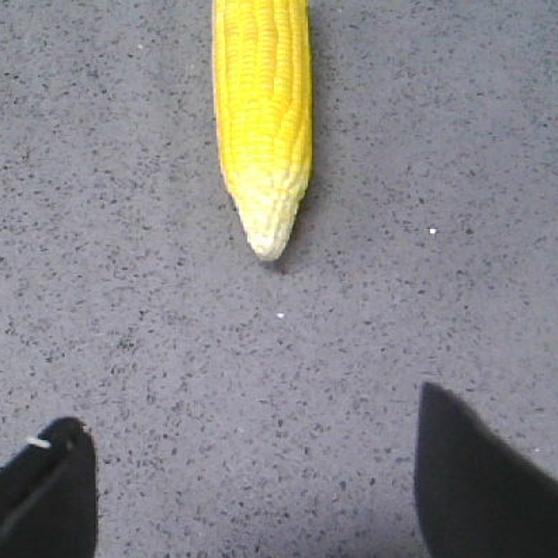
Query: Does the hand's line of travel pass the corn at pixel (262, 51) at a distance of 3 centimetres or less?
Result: no
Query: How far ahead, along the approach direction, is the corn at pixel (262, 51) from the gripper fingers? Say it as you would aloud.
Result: twenty-four centimetres
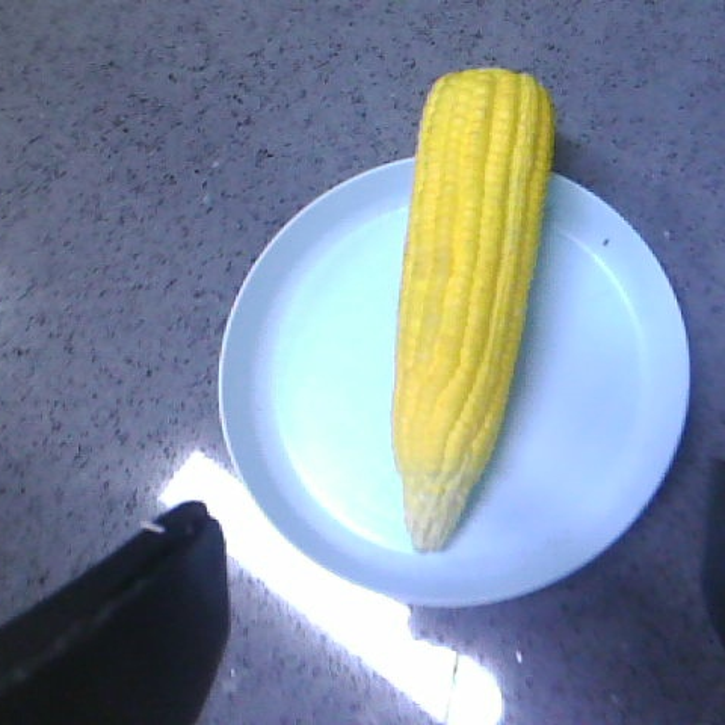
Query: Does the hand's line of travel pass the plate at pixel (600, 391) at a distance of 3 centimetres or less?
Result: no
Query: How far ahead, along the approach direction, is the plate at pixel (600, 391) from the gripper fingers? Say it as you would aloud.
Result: eighteen centimetres
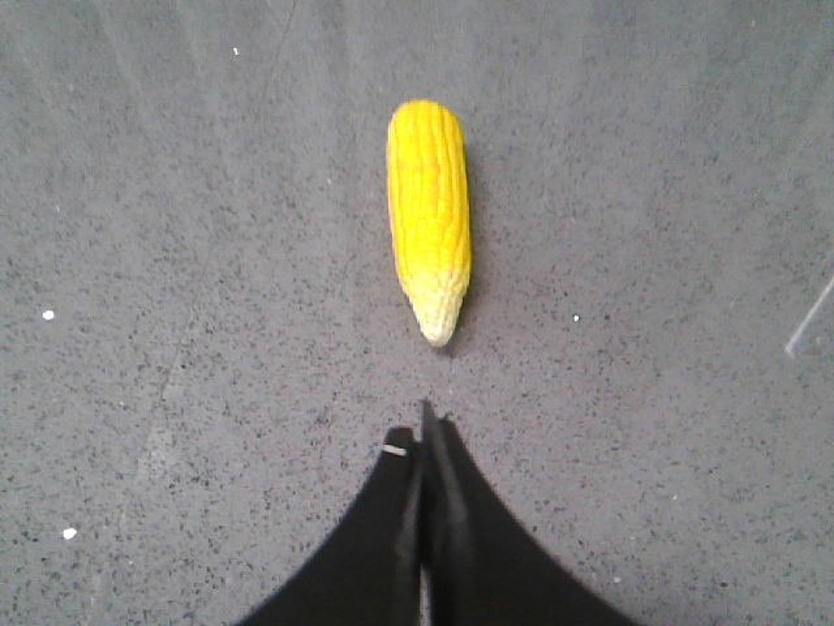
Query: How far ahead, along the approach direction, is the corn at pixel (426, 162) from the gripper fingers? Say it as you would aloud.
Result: twenty-nine centimetres
